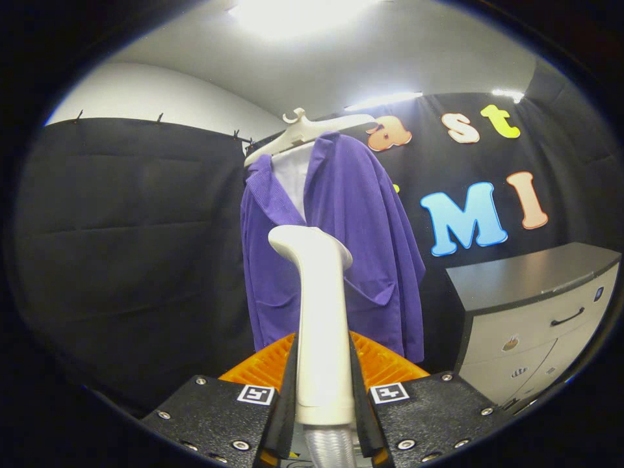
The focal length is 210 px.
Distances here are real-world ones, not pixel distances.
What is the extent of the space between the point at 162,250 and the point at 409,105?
1473 millimetres

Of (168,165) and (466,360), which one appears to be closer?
(466,360)

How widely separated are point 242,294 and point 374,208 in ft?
2.885

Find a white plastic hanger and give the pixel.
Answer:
(302, 130)

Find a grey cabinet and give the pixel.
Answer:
(535, 305)

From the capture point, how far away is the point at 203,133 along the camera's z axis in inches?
42.89

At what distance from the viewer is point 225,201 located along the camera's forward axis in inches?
42.69

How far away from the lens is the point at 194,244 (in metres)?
0.873

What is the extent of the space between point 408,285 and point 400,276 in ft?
0.079

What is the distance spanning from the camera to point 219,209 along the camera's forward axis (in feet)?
3.398

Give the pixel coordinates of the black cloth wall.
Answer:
(127,247)

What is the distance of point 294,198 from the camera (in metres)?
0.449

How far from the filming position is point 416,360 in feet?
1.001

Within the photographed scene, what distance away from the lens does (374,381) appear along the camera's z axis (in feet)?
0.238

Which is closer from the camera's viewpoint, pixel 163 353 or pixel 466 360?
pixel 466 360

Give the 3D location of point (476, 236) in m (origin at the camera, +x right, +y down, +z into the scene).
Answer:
(0.669, 0.005, 0.681)

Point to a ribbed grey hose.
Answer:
(327,448)

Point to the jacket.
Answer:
[348,240]

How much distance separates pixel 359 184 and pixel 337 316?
0.321 m

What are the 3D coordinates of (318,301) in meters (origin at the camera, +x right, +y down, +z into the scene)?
(0.004, 0.047, 0.125)

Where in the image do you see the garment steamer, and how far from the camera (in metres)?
[322,312], 0.118 metres

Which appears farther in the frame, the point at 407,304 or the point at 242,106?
the point at 242,106

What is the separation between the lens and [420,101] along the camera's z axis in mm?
850
